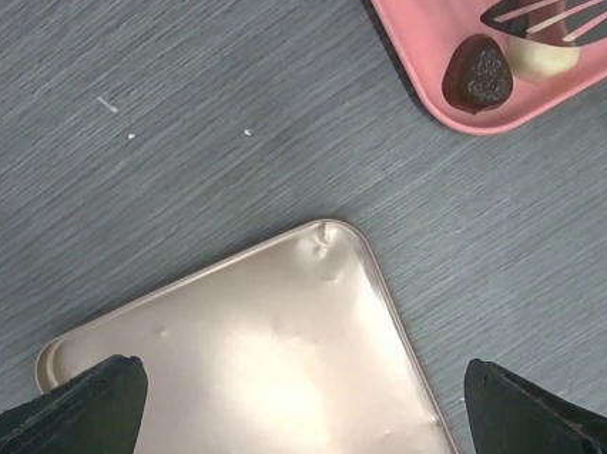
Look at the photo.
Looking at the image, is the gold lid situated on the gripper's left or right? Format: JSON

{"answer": "left"}

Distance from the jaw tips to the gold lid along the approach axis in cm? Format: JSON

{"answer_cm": 6.5}

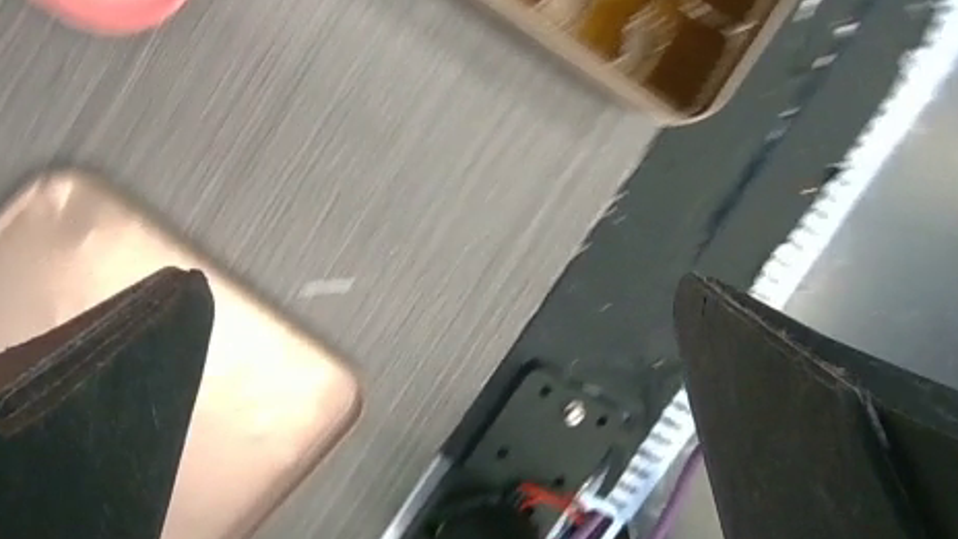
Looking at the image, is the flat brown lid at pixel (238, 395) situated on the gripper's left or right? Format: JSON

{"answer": "left"}

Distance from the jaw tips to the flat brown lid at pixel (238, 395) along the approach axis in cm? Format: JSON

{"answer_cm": 8.8}

